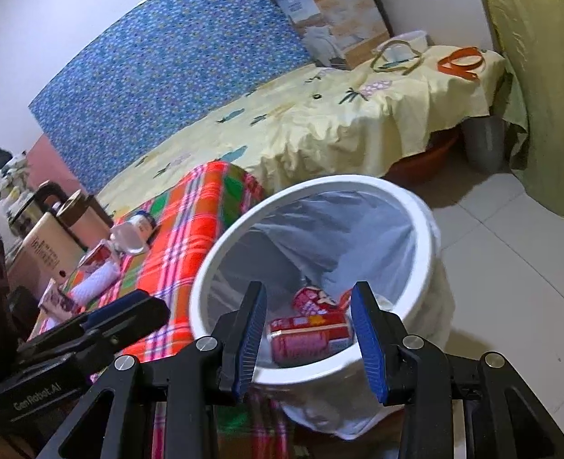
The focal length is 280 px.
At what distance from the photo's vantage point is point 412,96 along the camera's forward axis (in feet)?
1.998

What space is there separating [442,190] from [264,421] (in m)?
0.954

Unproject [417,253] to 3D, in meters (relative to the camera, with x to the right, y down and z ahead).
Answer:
(0.101, 0.019, 0.191)

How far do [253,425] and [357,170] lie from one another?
0.623 metres

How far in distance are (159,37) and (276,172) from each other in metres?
1.210

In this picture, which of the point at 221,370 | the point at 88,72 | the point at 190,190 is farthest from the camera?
the point at 88,72

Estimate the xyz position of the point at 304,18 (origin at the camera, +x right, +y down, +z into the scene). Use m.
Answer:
(0.083, -0.995, 1.046)

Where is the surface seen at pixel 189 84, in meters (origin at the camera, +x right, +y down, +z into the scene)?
(-0.530, -0.793, 1.348)

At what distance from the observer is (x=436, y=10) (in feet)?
2.279

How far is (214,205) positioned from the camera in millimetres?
449

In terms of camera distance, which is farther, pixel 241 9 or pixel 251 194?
pixel 241 9

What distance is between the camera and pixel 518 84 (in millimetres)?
555

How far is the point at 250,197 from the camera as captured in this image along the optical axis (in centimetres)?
57.3

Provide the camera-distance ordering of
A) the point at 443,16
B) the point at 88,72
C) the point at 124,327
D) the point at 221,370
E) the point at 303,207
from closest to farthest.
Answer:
the point at 221,370 → the point at 124,327 → the point at 303,207 → the point at 443,16 → the point at 88,72

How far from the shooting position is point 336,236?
0.357 metres

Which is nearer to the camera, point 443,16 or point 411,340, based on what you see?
point 411,340

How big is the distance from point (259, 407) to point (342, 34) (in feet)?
4.270

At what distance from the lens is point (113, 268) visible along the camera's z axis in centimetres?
39.1

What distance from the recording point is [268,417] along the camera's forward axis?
25.3cm

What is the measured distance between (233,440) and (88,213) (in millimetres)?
559

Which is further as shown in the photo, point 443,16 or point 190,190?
point 443,16

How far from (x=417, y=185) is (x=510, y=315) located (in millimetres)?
613

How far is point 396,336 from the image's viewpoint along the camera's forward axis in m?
0.080
